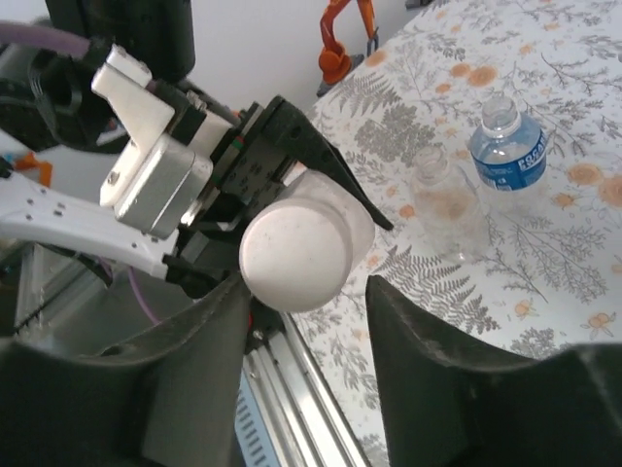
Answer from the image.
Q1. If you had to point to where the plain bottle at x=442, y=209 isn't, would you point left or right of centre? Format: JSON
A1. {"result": "left"}

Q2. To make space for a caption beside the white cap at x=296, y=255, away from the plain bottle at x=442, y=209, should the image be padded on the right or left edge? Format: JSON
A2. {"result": "left"}

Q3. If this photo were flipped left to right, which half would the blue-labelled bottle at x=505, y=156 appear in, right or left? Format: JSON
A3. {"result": "left"}

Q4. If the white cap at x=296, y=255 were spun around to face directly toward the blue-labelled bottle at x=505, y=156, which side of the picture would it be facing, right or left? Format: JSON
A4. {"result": "right"}

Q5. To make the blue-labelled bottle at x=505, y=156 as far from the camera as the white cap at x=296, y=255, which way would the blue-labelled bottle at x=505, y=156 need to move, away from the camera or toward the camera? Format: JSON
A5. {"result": "toward the camera"}

